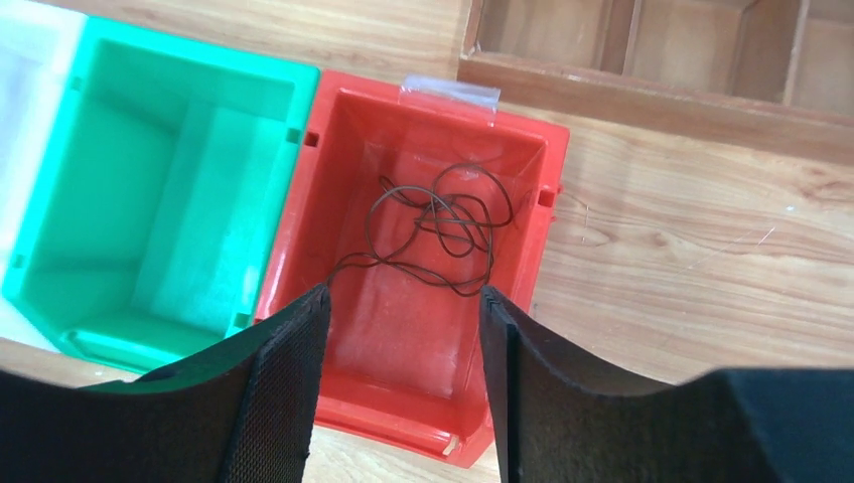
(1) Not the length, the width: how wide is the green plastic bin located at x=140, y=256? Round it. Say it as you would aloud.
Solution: Five inches
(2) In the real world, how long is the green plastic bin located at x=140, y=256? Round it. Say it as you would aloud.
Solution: Seven inches
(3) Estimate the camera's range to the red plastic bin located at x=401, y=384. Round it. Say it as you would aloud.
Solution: Ten inches
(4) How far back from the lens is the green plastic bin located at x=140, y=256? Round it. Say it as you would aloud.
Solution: Eleven inches
